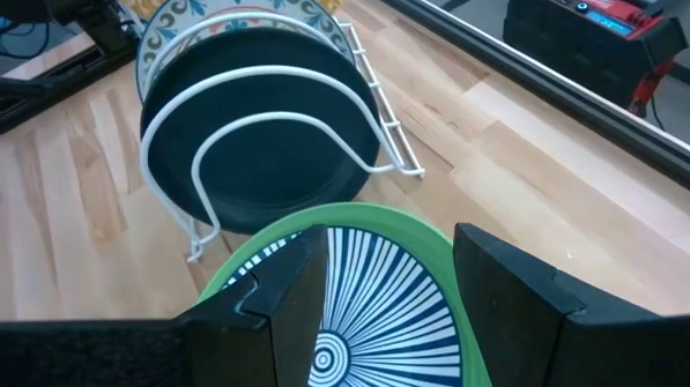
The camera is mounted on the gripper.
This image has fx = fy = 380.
Prompt: What's the forward offset of the green plate @ (394, 339) from the fingertips along the tool axis in centimeters?
Response: 12.9 cm.

Prompt: I need to know whether the dark plate @ (279, 169) is less than 10 cm from the hand's fingertips. Reply YES or NO.
Response: NO

